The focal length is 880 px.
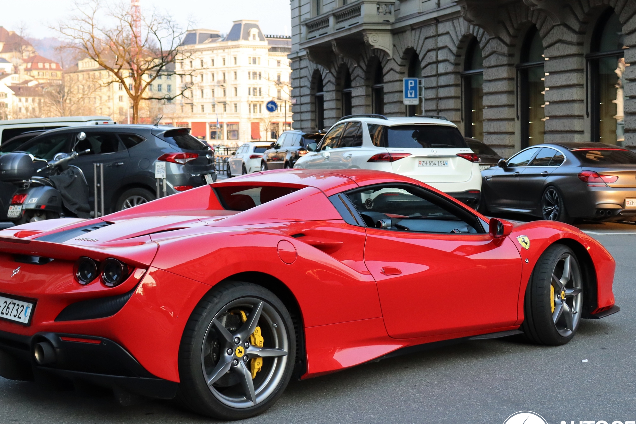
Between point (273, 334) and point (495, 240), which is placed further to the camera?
point (495, 240)

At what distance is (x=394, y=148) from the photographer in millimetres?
14543

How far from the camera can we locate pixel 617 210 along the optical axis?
13.7m

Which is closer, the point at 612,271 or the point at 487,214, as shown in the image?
the point at 612,271

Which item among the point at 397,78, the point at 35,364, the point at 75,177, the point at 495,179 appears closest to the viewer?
the point at 35,364

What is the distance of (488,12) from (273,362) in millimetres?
22118

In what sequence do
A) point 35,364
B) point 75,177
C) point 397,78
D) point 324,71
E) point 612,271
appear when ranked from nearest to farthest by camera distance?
point 35,364
point 612,271
point 75,177
point 397,78
point 324,71

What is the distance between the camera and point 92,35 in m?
48.0

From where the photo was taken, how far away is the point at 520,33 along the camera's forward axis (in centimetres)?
2481

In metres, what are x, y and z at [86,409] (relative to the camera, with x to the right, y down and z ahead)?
(-1.23, 1.05, 4.66)

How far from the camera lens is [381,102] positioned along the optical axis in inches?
1373

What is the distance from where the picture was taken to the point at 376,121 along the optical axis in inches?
593

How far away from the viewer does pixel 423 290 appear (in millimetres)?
5141

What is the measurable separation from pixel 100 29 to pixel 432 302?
46080 mm

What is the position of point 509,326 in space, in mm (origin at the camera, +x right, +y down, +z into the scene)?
(1241, 744, 5761)

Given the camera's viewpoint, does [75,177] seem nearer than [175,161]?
Yes

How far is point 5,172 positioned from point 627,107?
582 inches

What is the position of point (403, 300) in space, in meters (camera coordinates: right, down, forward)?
(0.49, 0.50, 5.04)

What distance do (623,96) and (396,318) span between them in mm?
17420

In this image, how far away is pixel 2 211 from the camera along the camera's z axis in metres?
13.7

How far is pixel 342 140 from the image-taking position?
16.3 meters

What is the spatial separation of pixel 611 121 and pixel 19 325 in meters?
19.4

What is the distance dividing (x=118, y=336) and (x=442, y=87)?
2583 cm
